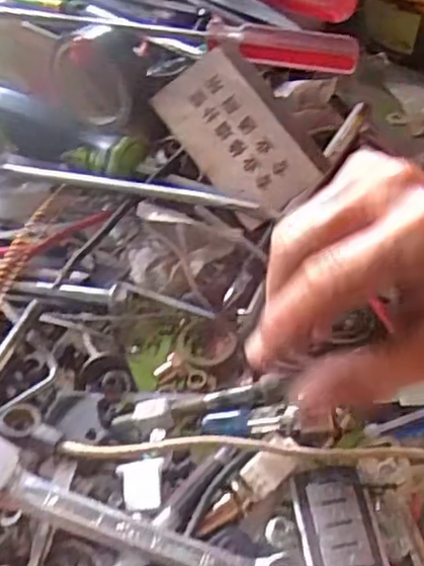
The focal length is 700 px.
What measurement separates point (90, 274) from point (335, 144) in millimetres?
143

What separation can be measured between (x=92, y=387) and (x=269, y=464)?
0.306 feet

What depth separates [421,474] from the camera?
29.0 centimetres

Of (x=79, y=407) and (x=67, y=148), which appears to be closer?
(x=79, y=407)

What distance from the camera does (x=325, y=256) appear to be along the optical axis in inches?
9.55

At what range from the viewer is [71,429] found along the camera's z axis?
0.301m

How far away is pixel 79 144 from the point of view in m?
0.378

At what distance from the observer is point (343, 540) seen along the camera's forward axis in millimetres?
275

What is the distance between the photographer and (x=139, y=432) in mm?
302

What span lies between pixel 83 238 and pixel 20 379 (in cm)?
8.0

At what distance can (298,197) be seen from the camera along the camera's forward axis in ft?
1.158

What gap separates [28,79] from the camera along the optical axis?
451 mm

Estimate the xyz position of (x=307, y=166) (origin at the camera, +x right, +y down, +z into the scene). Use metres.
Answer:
(0.048, -0.059, 0.351)

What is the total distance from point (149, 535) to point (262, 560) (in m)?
0.044

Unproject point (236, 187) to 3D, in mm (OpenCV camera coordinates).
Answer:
(13, -49, 357)

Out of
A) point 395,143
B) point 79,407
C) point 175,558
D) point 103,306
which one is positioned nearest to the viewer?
point 175,558

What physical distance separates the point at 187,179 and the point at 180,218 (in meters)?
0.030

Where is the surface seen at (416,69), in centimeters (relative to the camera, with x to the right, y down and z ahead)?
(14.8, -15.4, 49.3)

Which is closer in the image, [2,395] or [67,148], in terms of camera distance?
[2,395]

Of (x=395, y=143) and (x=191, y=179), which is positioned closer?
(x=191, y=179)

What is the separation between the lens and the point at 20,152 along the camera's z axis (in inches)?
15.04

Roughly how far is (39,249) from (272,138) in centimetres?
13.2

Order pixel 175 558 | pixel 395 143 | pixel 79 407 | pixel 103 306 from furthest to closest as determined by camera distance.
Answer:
pixel 395 143 > pixel 103 306 > pixel 79 407 > pixel 175 558
